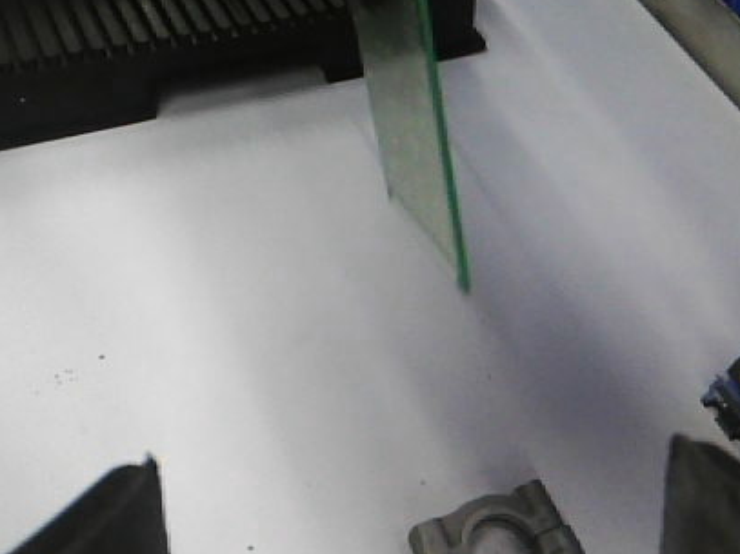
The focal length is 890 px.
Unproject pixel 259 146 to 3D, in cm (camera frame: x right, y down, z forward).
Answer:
(-5.1, -6.0, 41.4)

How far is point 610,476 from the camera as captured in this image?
13.26 inches

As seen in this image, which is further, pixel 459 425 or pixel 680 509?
pixel 459 425

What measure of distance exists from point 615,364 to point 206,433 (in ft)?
0.547

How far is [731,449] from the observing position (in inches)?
13.79

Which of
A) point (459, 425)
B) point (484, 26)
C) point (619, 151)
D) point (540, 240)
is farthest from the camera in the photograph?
point (484, 26)

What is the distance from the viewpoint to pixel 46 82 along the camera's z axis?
38.2 centimetres

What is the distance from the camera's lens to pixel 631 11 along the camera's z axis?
51.0cm

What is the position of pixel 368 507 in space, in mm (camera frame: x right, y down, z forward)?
(-1, 82, 318)

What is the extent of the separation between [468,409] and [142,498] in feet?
0.824

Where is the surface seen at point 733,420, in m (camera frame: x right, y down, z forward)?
(0.142, 0.056, 0.348)

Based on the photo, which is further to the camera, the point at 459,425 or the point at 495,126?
the point at 495,126

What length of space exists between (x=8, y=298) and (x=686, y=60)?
36.5cm

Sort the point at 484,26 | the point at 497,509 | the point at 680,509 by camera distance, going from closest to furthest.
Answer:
the point at 680,509, the point at 497,509, the point at 484,26

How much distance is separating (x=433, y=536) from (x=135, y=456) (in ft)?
0.354

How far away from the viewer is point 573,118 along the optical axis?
452 millimetres

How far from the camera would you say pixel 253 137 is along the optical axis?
41.6 centimetres

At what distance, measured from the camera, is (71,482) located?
1.019 feet

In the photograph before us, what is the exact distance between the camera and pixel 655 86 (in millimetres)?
474

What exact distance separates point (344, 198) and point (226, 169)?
54 millimetres

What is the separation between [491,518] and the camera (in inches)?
12.34

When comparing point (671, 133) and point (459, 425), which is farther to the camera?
point (671, 133)

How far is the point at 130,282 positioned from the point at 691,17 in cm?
33.1
